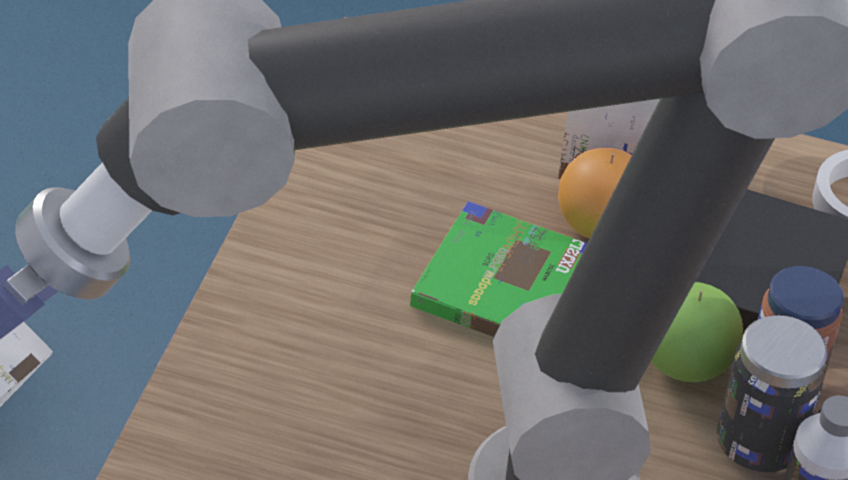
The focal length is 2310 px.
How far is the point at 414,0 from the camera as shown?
11.852 ft

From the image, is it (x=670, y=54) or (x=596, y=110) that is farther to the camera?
(x=596, y=110)

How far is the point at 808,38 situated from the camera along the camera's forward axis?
1398 mm

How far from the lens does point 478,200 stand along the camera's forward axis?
6.681ft

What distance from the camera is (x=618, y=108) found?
6.538 feet

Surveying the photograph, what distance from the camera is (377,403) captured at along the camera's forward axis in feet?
6.113

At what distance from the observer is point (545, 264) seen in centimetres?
196.2

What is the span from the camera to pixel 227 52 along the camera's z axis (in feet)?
4.703

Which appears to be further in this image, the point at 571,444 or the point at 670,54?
the point at 571,444

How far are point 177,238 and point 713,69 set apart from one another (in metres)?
1.880

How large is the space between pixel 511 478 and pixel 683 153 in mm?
364

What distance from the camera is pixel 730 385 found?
1.807m

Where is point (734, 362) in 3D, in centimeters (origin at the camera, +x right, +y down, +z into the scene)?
(24.2, 9.5, 179.5)

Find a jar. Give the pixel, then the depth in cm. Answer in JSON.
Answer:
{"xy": [771, 392], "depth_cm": 176.8}

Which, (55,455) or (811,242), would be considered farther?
(55,455)

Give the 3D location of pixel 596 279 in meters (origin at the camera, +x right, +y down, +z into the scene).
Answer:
(0.119, 0.027, 1.589)

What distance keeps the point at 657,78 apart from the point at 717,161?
0.087 meters

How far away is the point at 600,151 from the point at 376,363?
276 mm
